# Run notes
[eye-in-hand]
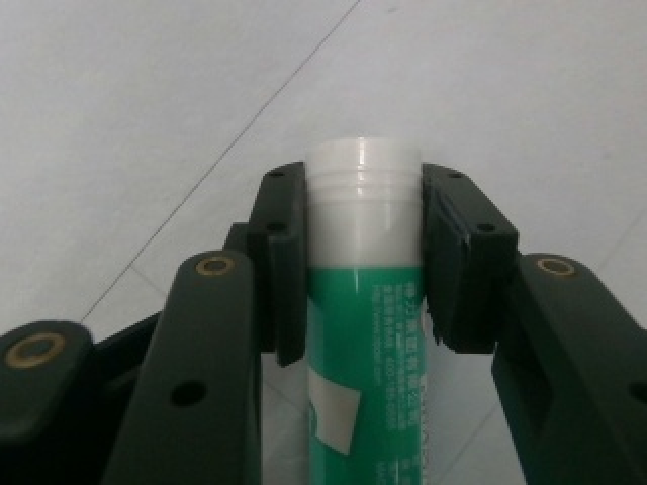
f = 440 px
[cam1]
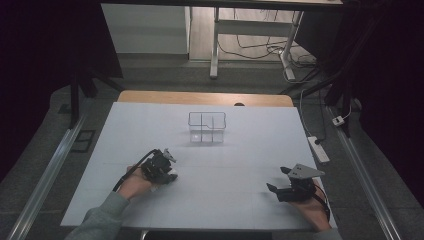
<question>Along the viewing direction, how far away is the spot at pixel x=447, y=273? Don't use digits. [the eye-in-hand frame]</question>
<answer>Eight centimetres</answer>
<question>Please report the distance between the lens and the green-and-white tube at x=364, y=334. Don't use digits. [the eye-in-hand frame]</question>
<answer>Eight centimetres</answer>
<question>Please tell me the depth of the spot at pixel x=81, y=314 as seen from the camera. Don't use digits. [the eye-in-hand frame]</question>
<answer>Eleven centimetres</answer>
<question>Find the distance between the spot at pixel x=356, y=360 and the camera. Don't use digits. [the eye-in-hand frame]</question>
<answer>Eight centimetres</answer>
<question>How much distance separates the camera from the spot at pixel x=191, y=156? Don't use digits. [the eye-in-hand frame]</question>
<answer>Twelve centimetres</answer>
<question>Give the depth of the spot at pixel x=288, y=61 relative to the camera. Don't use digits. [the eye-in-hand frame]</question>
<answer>Twelve centimetres</answer>
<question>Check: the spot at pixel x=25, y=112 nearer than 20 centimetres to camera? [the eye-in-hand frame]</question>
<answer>Yes</answer>
